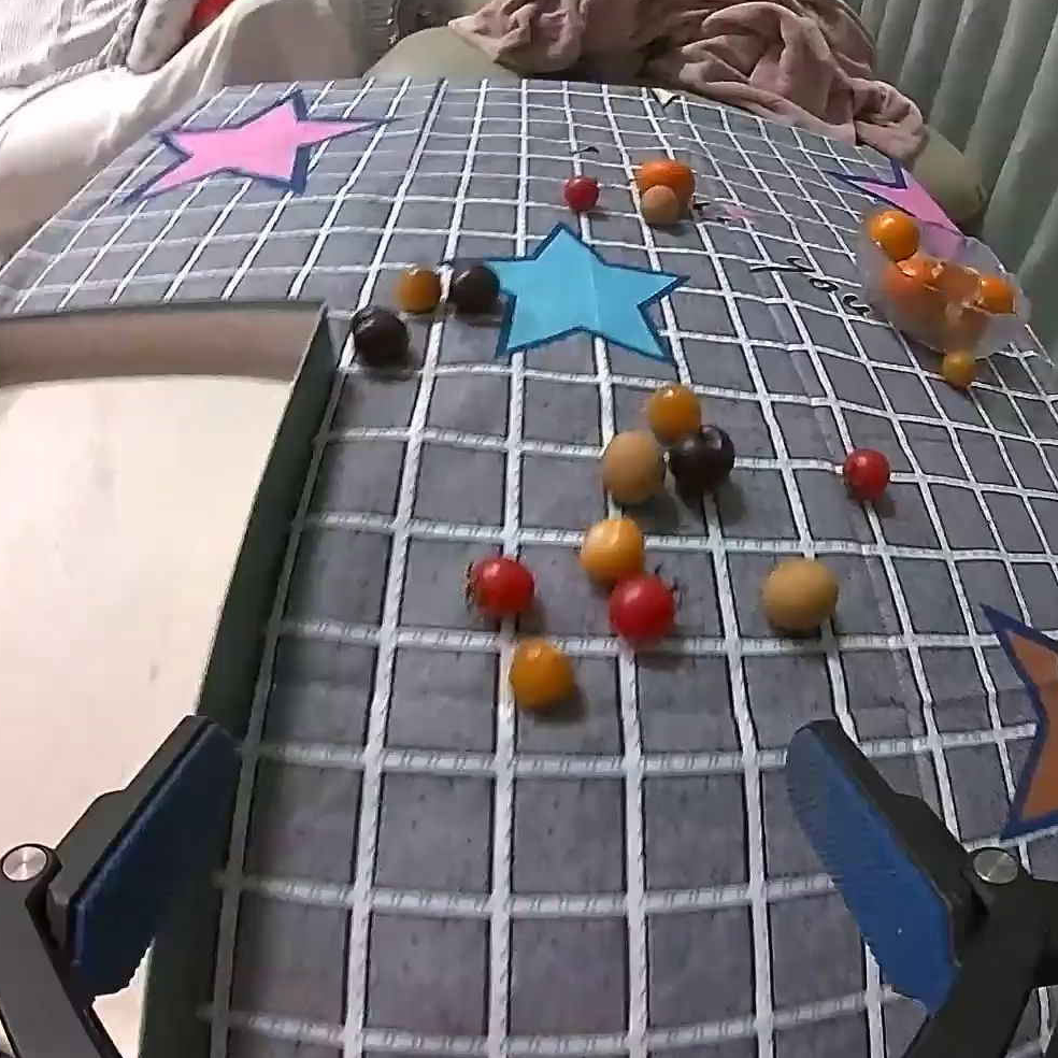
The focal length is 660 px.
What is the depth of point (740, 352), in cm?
31.3
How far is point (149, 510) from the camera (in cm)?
23.1
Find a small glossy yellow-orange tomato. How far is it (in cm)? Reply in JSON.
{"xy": [539, 677], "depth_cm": 19.5}
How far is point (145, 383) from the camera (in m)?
0.272
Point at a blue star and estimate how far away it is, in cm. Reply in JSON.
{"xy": [562, 289], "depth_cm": 33.2}
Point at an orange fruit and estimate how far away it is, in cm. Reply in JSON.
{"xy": [890, 230], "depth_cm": 33.2}
